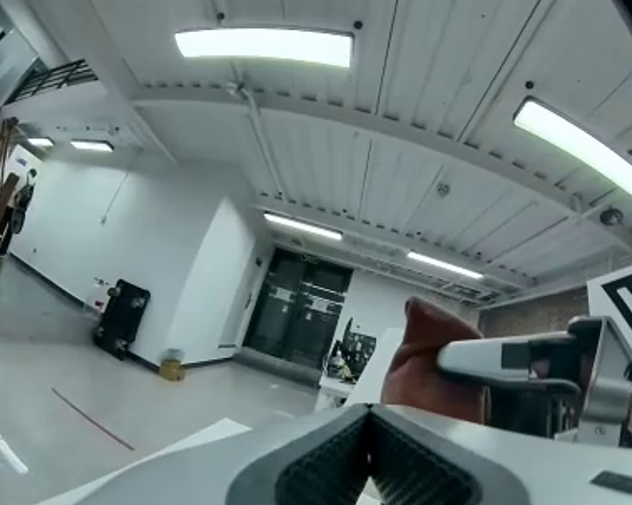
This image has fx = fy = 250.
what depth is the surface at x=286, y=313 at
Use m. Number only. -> 4.40
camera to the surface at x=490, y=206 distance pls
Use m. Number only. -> 2.42
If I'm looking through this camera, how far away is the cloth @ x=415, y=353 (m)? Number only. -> 0.19
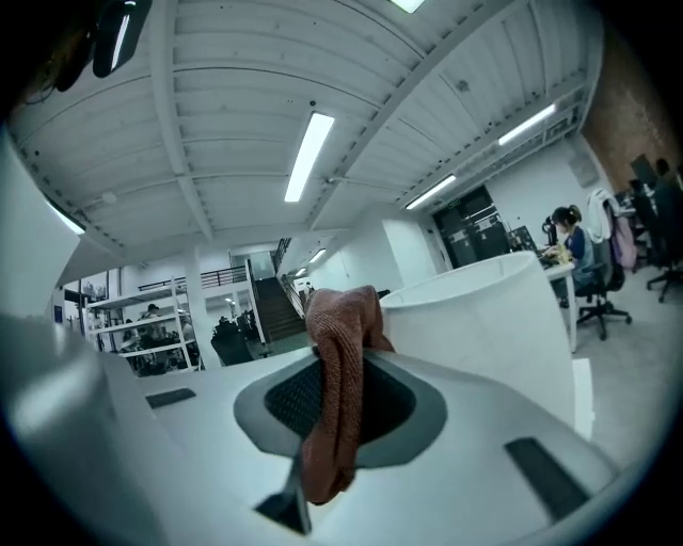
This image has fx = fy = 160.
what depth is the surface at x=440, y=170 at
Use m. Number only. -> 2.62
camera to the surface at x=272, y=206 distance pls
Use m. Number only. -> 2.59
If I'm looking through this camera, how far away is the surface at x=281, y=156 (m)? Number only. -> 1.67
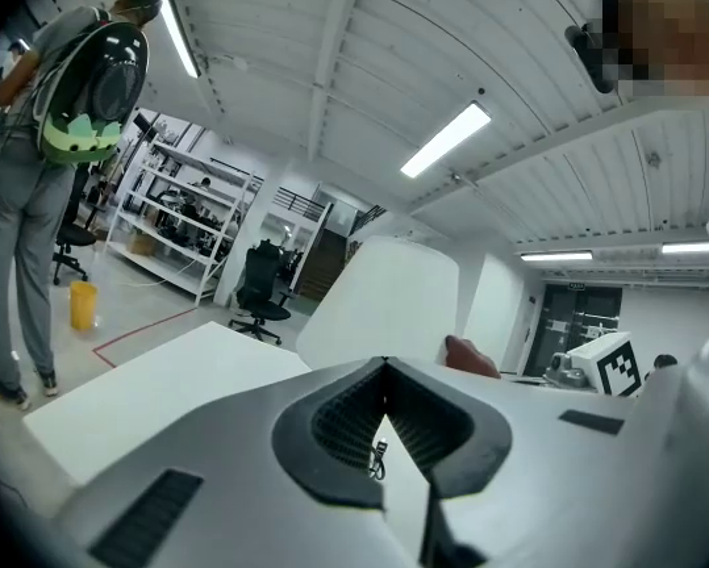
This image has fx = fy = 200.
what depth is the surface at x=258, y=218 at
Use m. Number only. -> 2.93
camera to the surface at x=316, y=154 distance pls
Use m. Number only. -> 2.91
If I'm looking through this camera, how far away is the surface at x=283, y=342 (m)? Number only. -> 2.54
